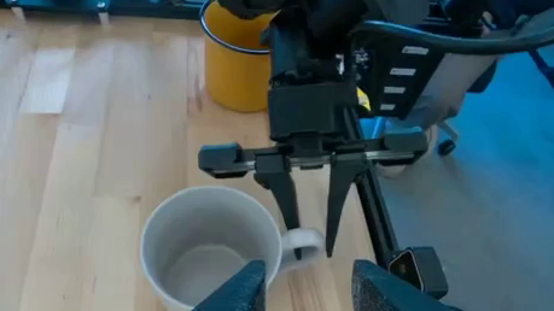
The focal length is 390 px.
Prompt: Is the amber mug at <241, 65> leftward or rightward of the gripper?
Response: left

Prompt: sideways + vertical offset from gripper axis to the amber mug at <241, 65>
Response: 4.4 centimetres to the left; 5.5 centimetres up

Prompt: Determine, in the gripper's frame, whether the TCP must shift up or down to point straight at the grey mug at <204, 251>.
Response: down

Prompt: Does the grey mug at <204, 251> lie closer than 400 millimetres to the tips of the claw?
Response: yep

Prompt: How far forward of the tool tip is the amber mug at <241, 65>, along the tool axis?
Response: 36.3 centimetres

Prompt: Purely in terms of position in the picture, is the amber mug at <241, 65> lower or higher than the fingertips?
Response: higher

